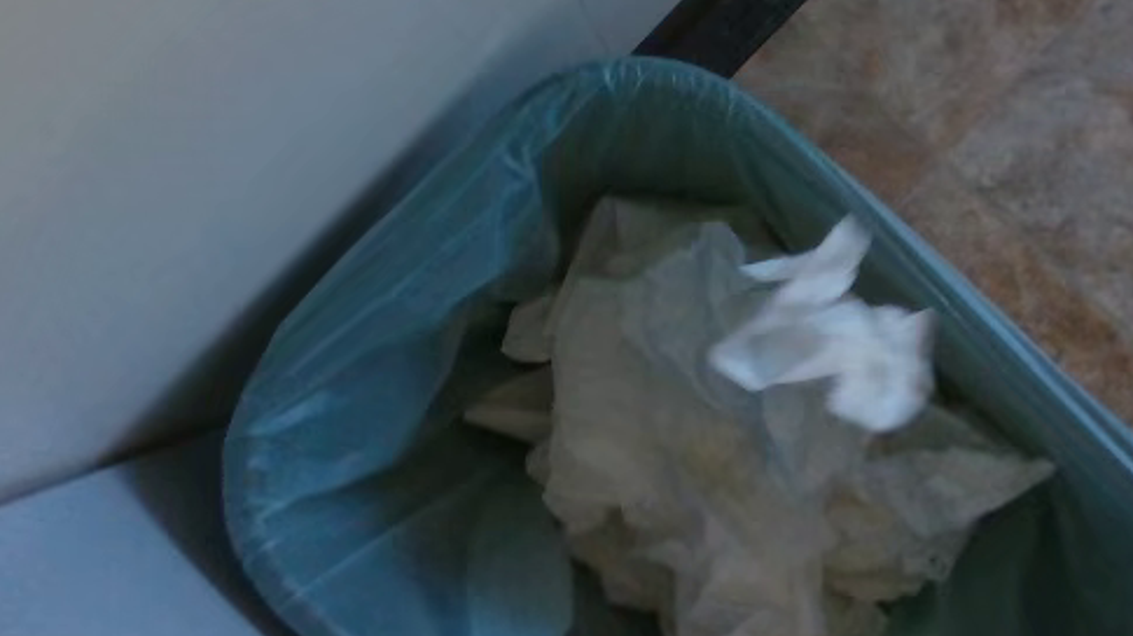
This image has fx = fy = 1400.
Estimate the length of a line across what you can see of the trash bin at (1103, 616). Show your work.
True size ≈ 31.4 cm
Edge pixels: (241, 402), (1092, 402)
Size in the image = 1092 - 241 = 851 px
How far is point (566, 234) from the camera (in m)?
0.706
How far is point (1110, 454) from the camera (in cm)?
52.2
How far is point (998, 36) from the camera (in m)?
0.908
